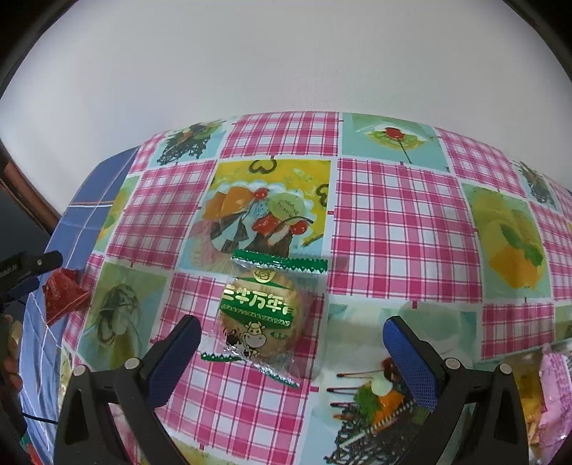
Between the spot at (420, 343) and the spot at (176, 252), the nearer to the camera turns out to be the spot at (420, 343).
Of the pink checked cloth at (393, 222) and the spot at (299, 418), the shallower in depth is the spot at (299, 418).
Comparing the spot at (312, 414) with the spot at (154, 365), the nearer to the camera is the spot at (154, 365).
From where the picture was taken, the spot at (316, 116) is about 220mm away.
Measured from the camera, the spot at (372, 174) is 175mm away.
